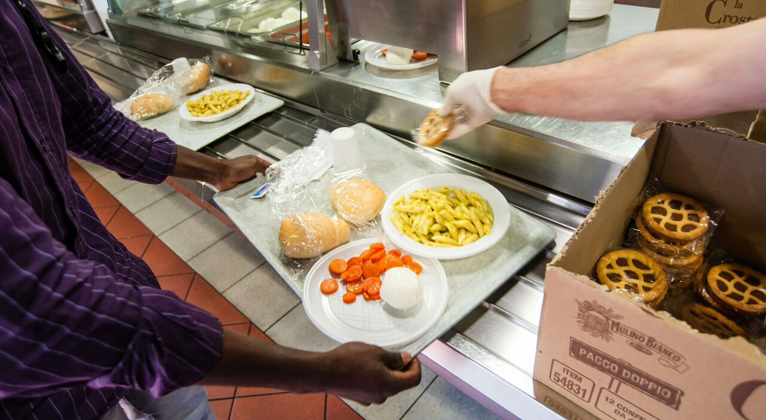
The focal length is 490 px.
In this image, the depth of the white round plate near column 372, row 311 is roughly 698 mm.
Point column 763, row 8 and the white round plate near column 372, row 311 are 695 mm apart.
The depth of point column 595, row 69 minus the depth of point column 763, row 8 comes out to -145 mm.
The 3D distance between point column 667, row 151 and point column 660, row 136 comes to 26 mm.
